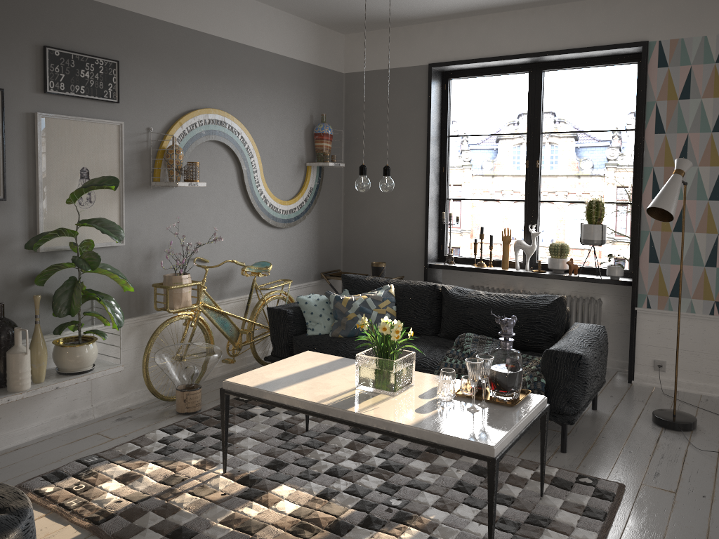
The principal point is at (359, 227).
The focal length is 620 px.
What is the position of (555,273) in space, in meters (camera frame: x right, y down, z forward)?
(1.65, 0.39, 5.23)

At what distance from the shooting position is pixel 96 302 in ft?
13.0

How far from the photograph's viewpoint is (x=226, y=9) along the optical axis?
4788mm

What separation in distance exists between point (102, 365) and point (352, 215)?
300cm

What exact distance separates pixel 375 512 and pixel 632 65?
115 feet

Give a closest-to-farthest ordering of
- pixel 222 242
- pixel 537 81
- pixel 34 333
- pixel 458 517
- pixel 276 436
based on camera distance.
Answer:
1. pixel 458 517
2. pixel 34 333
3. pixel 276 436
4. pixel 222 242
5. pixel 537 81

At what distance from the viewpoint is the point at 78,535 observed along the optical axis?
264cm

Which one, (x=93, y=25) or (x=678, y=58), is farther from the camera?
(x=678, y=58)

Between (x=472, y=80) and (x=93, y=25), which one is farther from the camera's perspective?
(x=472, y=80)

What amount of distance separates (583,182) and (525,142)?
13.3 feet

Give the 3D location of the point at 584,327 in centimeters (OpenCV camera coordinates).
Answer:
(149, 66, 410)

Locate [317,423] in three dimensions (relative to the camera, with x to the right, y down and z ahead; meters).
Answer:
(-0.26, 1.22, 3.87)

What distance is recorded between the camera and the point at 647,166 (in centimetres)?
474

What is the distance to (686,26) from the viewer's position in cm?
456

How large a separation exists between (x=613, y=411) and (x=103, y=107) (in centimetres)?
390

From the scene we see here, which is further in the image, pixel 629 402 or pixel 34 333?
pixel 629 402

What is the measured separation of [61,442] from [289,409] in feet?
5.23

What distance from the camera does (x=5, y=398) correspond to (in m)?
3.19

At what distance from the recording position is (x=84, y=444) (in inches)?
140

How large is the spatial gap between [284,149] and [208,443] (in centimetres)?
271

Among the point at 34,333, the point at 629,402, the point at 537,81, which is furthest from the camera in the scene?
the point at 537,81

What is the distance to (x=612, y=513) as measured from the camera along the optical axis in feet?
9.38

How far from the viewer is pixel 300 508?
2.85m
